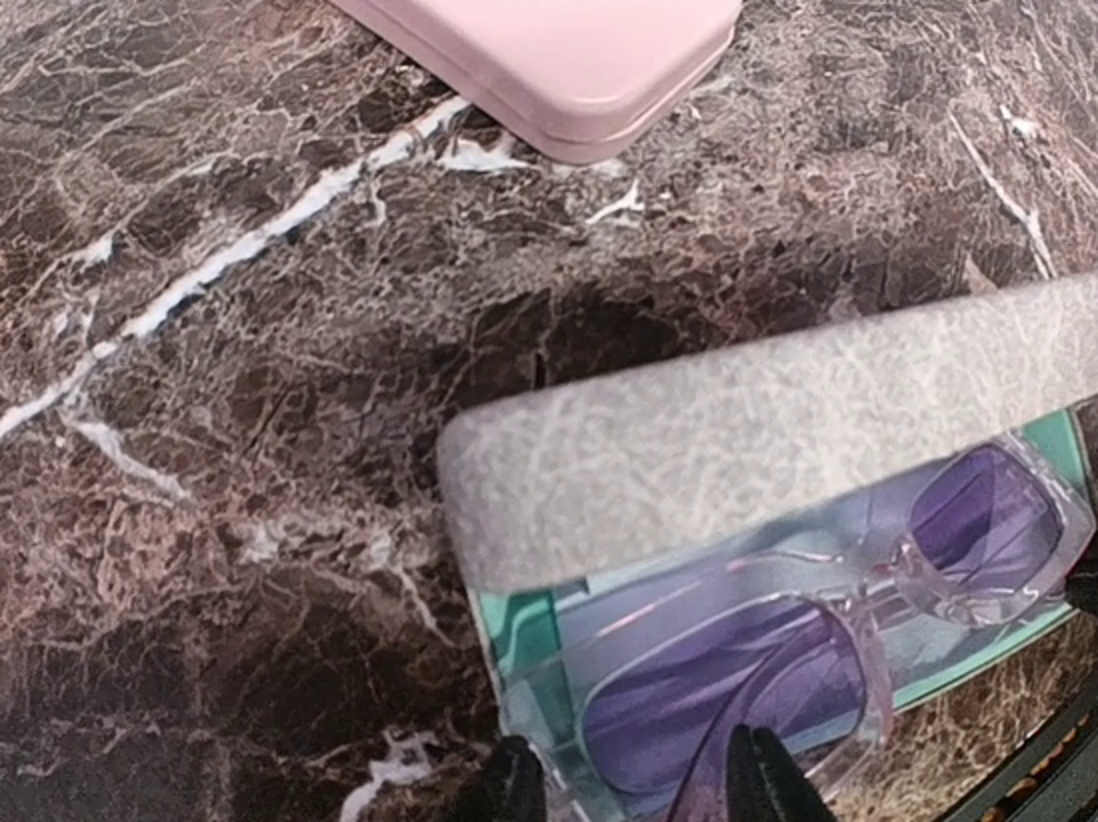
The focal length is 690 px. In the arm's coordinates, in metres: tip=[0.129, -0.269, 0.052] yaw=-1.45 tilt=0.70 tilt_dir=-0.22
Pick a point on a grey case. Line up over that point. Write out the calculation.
Grey case: at (571, 483)
Going straight down, the gripper lands at: (589, 710)
Error right in the image ≈ -0.017 m
Error up in the image ≈ 0.037 m
Image right, in the arm's axes = (cos(yaw), sin(yaw)) = (cos(-1.45), sin(-1.45)) = (0.121, -0.993)
Image up, in the arm's axes = (-sin(yaw), cos(yaw)) = (0.993, 0.121)
Move = error right · image right + error up · image up = -0.017 · (0.121, -0.993) + 0.037 · (0.993, 0.121) = (0.035, 0.021) m
New position = tip + move = (0.129, -0.269) + (0.035, 0.021) = (0.164, -0.248) m
Length of the move = √(0.035² + 0.021²) = 0.041 m
Lined up already (within 0.02 m)? 0.041 ≥ 0.02, so no
